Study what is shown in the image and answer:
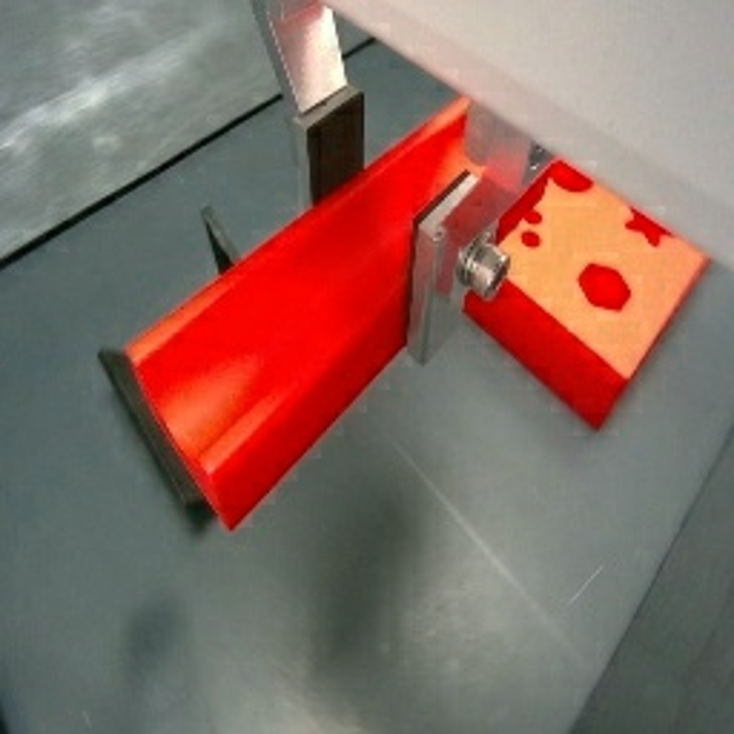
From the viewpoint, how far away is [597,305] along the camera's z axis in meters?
0.304

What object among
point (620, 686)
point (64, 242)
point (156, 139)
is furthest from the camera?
point (156, 139)

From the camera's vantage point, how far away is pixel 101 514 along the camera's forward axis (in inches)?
11.69

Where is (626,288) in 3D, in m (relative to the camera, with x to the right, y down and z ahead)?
(0.187, -0.041, 0.310)

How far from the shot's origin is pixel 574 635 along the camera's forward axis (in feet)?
0.838

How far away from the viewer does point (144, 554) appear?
28.4 centimetres

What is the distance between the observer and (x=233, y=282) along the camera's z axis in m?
0.122

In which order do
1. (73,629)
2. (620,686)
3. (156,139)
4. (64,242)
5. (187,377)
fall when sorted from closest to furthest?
1. (187,377)
2. (620,686)
3. (73,629)
4. (64,242)
5. (156,139)

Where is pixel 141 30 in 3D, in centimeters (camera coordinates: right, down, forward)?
(-22.2, -25.9, 45.4)

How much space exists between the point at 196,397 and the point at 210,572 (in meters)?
0.198

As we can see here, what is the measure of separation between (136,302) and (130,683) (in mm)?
229

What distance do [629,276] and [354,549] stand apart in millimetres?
238

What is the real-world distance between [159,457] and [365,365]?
0.192 meters

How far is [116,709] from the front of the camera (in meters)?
0.245

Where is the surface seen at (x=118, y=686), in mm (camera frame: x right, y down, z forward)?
(-135, 136, 250)

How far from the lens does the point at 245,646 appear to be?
0.845 feet

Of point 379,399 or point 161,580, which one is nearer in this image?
point 161,580

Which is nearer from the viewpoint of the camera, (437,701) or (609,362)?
(437,701)

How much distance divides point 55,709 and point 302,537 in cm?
15.1

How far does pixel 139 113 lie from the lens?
450 millimetres

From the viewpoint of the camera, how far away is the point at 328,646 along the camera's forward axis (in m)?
0.256

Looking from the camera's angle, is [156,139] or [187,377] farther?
[156,139]

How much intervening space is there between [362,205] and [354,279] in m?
0.024
